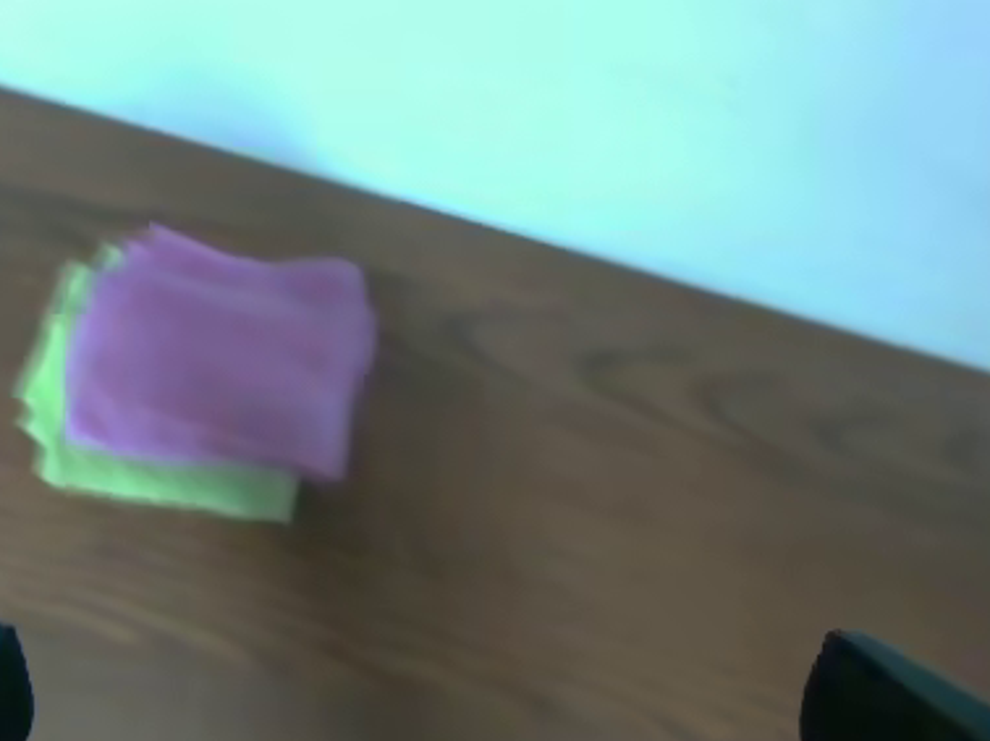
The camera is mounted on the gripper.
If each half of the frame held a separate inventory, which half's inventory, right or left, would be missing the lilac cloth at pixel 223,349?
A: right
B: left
A
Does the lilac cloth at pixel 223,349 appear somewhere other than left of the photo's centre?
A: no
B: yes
A
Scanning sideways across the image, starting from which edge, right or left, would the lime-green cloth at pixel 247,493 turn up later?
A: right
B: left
A
